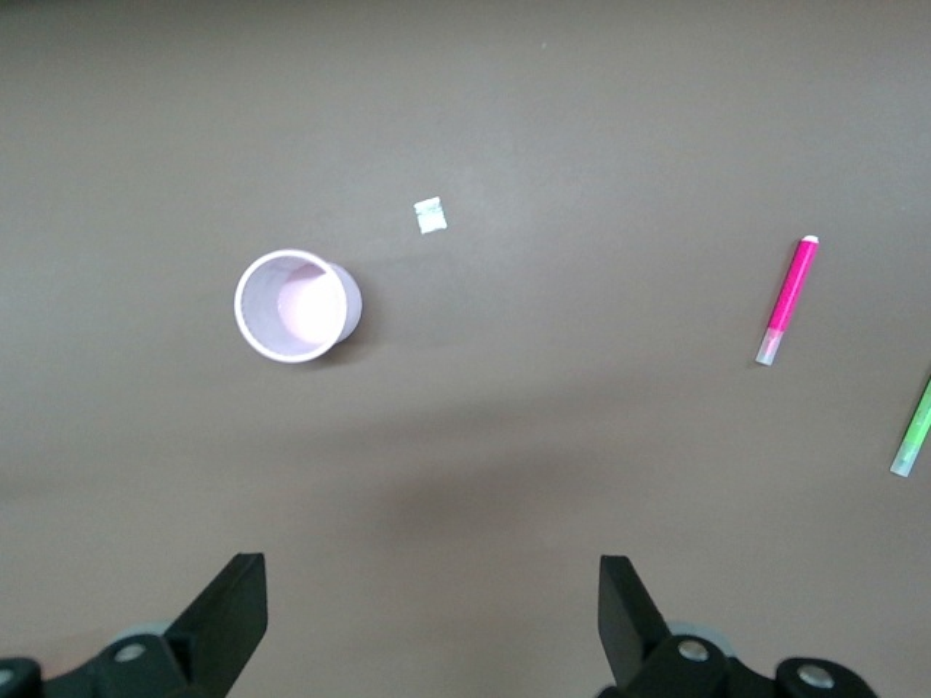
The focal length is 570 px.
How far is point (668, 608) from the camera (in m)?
0.59
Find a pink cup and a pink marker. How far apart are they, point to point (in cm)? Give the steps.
Pink cup: at (296, 304), depth ~ 53.7 cm
Pink marker: at (787, 298), depth ~ 54.5 cm
Difference across the image ~ 47.5 cm
Depth difference = 54.5 - 53.7 = 0.8 cm
Straight-line distance = sqrt(difference across the image**2 + depth difference**2) = sqrt(47.5**2 + 0.8**2) = 47.5 cm
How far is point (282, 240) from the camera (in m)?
0.54
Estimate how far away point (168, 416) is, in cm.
55.4
